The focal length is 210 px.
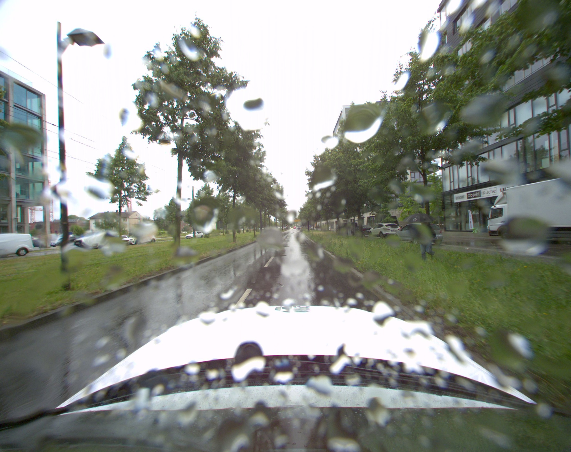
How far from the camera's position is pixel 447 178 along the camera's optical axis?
27212 millimetres

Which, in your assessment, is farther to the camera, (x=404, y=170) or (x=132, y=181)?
(x=132, y=181)

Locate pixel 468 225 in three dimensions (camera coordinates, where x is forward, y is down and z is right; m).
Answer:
(25.62, 0.10, 21.42)

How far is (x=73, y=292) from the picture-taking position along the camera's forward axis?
15.7ft

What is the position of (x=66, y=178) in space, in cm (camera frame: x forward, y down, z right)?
(519, -110, -541)

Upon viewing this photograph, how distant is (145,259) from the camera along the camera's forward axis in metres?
10.9

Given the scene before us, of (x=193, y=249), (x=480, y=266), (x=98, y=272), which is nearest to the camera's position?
(x=480, y=266)

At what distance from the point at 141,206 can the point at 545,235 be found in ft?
105

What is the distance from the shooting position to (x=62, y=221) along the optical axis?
5.07m

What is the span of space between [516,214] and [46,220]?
57.4 meters

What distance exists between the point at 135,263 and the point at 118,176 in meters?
14.2

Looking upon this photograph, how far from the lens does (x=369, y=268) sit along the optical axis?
627cm

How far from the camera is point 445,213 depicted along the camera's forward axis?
2740 centimetres

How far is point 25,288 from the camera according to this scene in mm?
5609

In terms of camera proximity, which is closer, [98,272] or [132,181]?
[98,272]

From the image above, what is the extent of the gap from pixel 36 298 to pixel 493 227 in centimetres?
2237

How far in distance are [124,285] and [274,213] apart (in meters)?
47.0

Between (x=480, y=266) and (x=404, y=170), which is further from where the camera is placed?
(x=404, y=170)

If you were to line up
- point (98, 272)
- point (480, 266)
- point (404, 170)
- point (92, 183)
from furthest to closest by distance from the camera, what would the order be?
point (92, 183) → point (404, 170) → point (98, 272) → point (480, 266)

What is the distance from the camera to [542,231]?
12246mm

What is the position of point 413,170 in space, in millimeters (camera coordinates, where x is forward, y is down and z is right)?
(11030, -2767, 6382)

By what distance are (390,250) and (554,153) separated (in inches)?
681

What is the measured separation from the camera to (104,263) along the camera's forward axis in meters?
10.1
